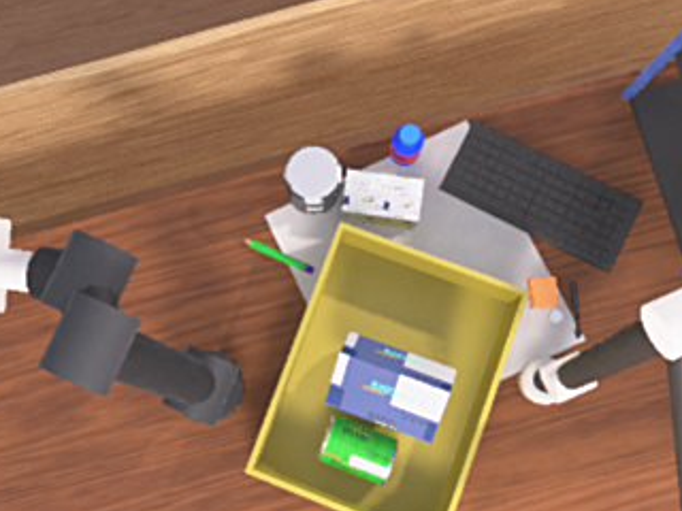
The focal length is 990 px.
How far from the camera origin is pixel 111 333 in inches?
42.76

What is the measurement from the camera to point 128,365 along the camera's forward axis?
1.156 meters

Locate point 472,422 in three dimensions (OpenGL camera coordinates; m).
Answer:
(0.196, -0.253, -1.538)

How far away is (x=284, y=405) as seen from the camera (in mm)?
1586

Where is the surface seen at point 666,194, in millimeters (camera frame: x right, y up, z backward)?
(518, 99, -1640)

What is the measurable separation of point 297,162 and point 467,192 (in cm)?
30.0

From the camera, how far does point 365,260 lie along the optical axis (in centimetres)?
162.5

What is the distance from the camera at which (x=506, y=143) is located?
1.650 metres

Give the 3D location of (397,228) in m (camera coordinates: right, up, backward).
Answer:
(0.091, 0.044, -1.638)

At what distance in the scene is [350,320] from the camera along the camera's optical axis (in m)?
1.610

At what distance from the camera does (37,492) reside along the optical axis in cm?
155.8

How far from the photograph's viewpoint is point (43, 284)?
1.147m

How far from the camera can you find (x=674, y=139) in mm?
1655
